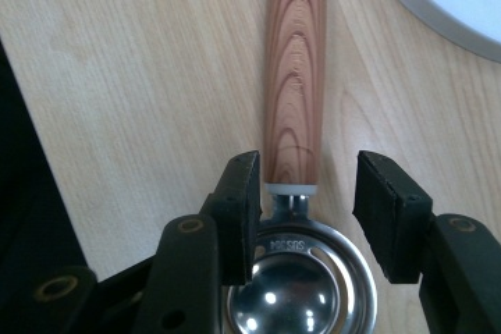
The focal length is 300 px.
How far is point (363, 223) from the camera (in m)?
0.097
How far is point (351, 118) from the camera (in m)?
0.130
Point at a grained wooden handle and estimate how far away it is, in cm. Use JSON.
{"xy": [295, 42], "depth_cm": 11.3}
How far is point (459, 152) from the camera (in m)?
0.132
